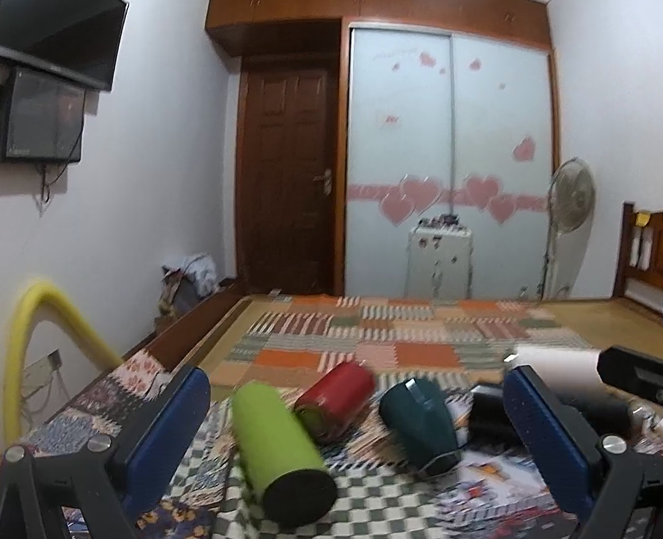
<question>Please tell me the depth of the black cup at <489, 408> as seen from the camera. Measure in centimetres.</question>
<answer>31.5 centimeters.</answer>
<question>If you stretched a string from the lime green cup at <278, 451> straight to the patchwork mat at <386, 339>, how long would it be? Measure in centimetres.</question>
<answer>86.6 centimeters.</answer>
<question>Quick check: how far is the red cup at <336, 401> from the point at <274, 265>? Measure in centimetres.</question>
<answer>267.6 centimeters.</answer>
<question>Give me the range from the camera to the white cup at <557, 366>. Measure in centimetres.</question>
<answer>33.9 centimeters.</answer>
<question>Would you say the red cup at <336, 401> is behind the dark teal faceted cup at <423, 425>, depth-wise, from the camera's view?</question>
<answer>Yes.</answer>
